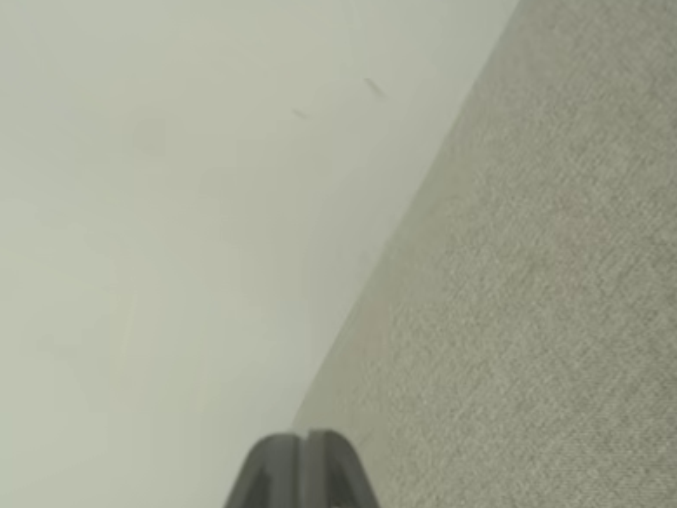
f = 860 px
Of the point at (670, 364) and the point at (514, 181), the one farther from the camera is the point at (514, 181).
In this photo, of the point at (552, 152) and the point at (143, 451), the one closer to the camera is the point at (552, 152).
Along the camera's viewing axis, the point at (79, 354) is 634 mm out.
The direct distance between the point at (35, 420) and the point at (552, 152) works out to 485 mm.
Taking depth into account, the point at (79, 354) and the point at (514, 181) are 404 mm apart.
